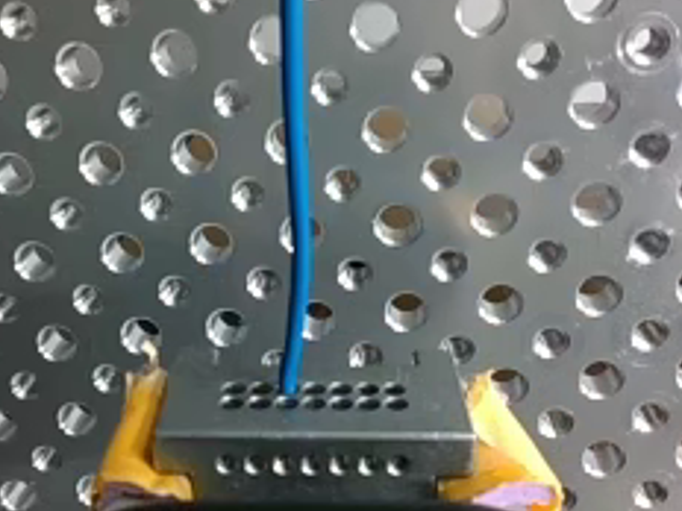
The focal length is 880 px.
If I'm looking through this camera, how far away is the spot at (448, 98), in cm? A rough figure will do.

18

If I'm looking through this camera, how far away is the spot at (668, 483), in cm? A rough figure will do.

20

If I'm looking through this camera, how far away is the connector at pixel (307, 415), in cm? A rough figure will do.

11

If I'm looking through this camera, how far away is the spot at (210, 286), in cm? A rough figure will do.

19

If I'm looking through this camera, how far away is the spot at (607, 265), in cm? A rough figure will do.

19

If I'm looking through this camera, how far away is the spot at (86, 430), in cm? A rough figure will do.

21

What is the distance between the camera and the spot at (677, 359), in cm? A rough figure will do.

19

